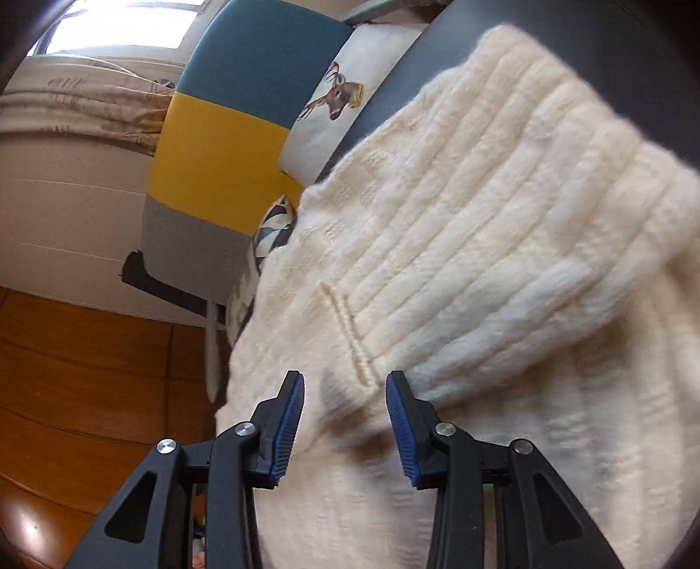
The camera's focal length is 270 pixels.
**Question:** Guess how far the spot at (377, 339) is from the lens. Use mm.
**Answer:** 129 millimeters.

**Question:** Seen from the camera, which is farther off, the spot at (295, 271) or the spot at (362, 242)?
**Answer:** The spot at (295, 271).

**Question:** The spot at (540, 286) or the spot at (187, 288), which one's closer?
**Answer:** The spot at (540, 286).

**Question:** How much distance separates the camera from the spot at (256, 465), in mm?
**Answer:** 66 millimeters.

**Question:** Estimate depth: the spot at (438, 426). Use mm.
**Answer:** 76 millimeters.

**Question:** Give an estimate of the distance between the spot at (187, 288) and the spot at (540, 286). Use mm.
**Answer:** 1157 millimeters.

